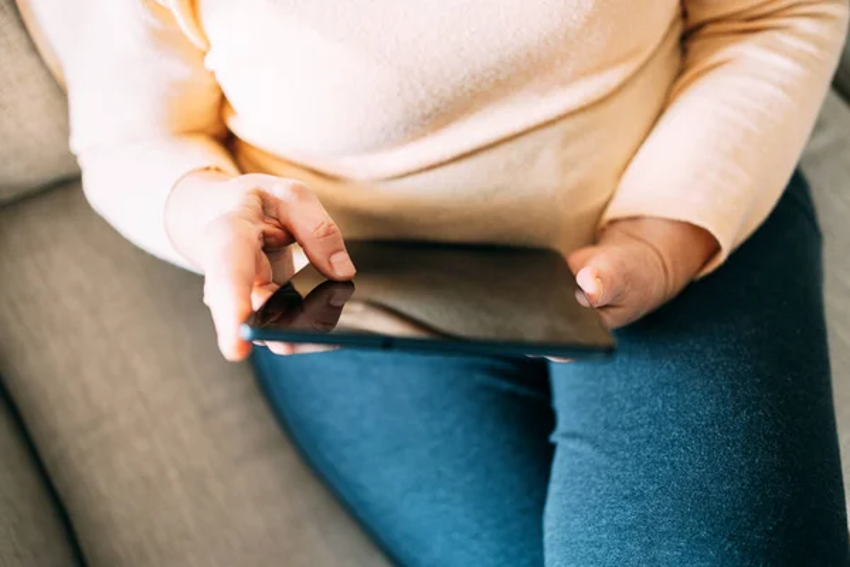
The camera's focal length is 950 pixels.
Q: At what distance from the camera does the tablet appear in mm? Roughly is fine.
A: around 644 mm
Q: Estimate depth: point x=197, y=24. Give it in mm. Roughly is fine.
A: around 729 mm
Q: I need the actual distance from point x=616, y=183 to the tablet near x=437, y=304, not the on-screen one. Give it in mm. Roughly is fine.
A: around 252 mm
Q: Tell me the distance from the camera to point x=590, y=138. Give it in mm. Roughly is fine.
A: around 770 mm
Q: What's the distance to point x=616, y=183 from the camera position in mm? Roughly is fine.
A: around 814 mm
Q: Depth reading at point x=665, y=236 in mm? Roughly is fine.
A: around 775 mm
